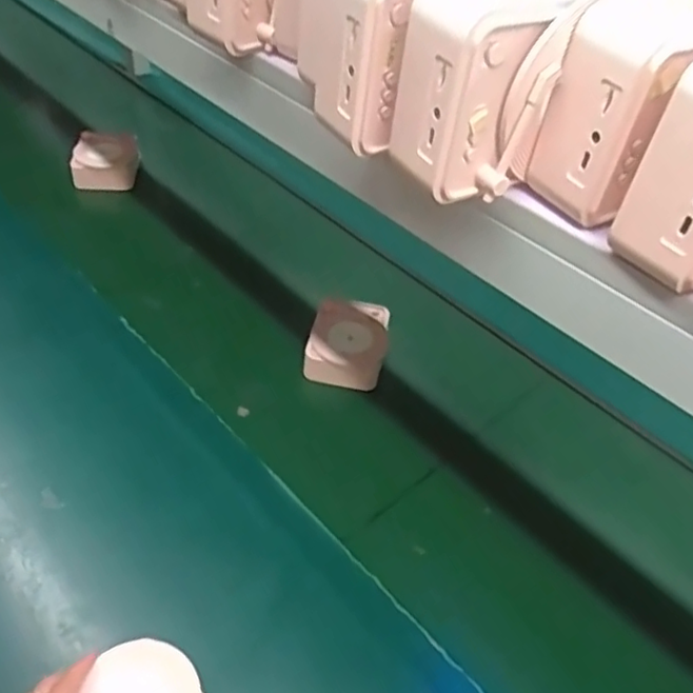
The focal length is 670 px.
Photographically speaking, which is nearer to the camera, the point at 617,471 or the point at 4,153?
the point at 617,471

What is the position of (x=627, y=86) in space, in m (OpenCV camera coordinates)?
(0.121, -0.112, 0.291)

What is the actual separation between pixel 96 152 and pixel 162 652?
88.7 centimetres

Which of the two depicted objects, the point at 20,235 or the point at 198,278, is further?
the point at 20,235

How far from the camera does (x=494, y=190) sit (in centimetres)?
33.8

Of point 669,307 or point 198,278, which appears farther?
point 198,278

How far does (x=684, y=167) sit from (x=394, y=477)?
571 mm

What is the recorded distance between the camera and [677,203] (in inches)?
11.28

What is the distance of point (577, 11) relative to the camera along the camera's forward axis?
0.30 metres

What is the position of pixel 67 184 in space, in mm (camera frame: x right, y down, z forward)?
(-487, -282, 1175)

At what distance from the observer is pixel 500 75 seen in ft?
1.01

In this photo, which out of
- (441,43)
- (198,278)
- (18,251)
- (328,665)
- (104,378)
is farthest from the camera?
(18,251)

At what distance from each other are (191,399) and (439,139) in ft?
1.89

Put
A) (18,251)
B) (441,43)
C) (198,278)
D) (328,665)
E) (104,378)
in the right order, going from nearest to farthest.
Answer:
(441,43)
(328,665)
(104,378)
(198,278)
(18,251)

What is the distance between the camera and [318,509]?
0.77 m

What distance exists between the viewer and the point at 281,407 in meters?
0.84

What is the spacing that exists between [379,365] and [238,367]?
186 mm

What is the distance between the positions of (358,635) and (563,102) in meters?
0.51

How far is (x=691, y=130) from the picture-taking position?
27.0cm

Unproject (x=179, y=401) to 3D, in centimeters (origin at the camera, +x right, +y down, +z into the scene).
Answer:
(-20.5, 6.8, 82.6)

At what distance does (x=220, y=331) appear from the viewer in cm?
95.1

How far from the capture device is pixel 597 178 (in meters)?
0.32

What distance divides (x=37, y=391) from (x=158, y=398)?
15.2cm
